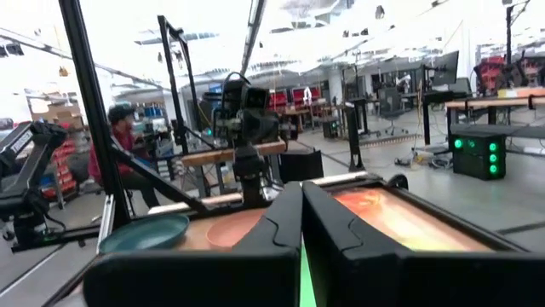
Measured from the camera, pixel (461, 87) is 3.4 meters away.
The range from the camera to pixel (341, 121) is 5.0 meters.
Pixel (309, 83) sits 5.2 meters from the camera.
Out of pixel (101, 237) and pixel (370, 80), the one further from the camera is pixel (370, 80).
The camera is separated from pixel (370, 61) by 5.1 meters.
